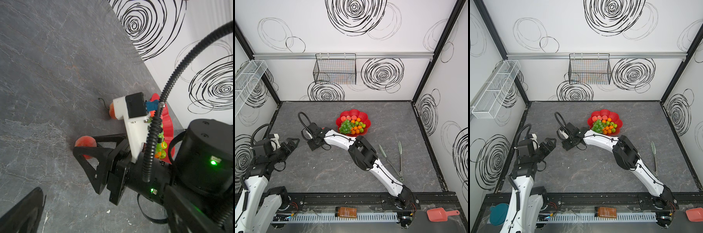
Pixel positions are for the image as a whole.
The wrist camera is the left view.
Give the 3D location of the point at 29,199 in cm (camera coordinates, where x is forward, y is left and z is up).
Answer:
(7.3, 5.3, -4.6)

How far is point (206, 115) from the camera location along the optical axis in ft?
2.717

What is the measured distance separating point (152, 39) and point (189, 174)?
1.725ft

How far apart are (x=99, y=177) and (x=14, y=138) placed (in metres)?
0.134

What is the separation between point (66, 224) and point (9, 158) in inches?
5.57

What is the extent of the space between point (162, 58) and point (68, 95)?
1.613ft

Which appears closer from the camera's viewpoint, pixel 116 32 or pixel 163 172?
pixel 163 172

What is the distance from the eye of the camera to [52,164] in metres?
0.209

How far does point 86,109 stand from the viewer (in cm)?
28.3

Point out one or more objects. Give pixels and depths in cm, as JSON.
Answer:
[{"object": "loose peach", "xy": [85, 142], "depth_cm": 23.3}]

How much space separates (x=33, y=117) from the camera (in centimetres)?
19.7

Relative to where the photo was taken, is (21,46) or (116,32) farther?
(116,32)

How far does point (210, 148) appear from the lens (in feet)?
0.413

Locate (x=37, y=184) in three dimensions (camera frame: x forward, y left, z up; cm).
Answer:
(18.8, 12.1, -9.7)

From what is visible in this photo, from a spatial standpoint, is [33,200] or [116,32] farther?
[116,32]

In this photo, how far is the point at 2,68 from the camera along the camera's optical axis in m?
0.174

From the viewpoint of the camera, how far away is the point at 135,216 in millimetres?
368

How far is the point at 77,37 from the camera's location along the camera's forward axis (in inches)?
11.54
